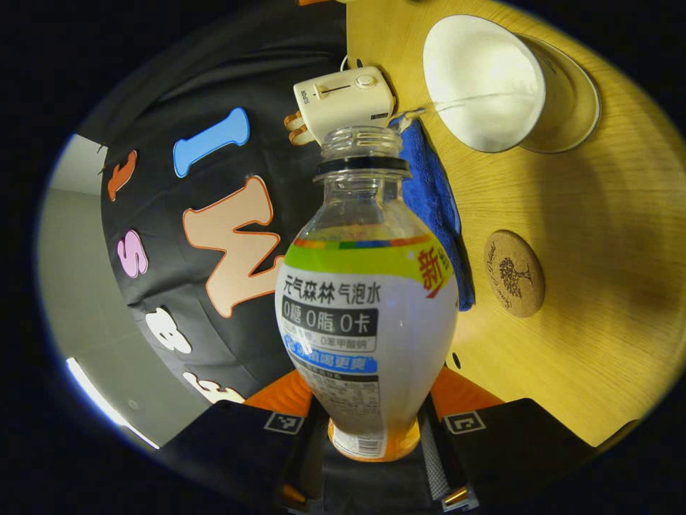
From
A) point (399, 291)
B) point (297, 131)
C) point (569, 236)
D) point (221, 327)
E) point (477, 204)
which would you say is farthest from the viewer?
point (221, 327)

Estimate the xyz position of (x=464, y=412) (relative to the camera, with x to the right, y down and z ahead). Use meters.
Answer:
(0.045, 0.070, 0.061)

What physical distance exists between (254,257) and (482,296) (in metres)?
0.530

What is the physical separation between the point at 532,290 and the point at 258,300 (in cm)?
64.0

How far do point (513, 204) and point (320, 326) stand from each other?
0.601 feet

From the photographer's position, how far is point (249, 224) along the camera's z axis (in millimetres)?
561

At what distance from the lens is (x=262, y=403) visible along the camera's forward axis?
0.264ft

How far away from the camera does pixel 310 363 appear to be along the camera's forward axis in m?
0.067

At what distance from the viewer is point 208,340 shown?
2.213 feet

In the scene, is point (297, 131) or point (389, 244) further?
point (297, 131)

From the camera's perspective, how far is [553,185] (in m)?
0.091

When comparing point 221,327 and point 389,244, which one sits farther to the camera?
point 221,327

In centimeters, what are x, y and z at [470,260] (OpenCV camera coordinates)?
(16.4, 0.3, 26.3)

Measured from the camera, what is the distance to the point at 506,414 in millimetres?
50

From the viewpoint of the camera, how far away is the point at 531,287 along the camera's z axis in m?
0.145

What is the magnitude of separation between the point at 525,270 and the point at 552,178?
9.7cm

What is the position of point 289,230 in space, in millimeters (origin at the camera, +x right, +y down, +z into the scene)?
(-135, -76, 563)

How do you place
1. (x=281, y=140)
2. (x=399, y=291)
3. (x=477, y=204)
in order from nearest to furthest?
1. (x=399, y=291)
2. (x=477, y=204)
3. (x=281, y=140)

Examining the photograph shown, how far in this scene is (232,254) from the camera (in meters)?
0.580

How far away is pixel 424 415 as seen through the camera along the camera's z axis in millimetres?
74

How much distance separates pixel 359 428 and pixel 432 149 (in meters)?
0.317

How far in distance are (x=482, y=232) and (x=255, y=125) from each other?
640mm
